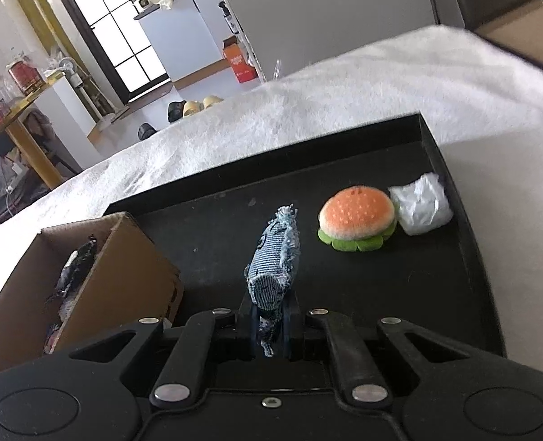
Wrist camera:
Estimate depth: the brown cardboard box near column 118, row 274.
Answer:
About 21.9 centimetres
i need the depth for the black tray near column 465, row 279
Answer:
About 19.0 centimetres
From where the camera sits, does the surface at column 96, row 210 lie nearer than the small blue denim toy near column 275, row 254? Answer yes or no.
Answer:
No
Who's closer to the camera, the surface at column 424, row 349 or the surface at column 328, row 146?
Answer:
The surface at column 424, row 349
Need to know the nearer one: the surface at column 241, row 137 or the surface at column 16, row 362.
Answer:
The surface at column 16, row 362
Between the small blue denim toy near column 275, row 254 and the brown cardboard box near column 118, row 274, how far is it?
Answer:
About 14.7 centimetres
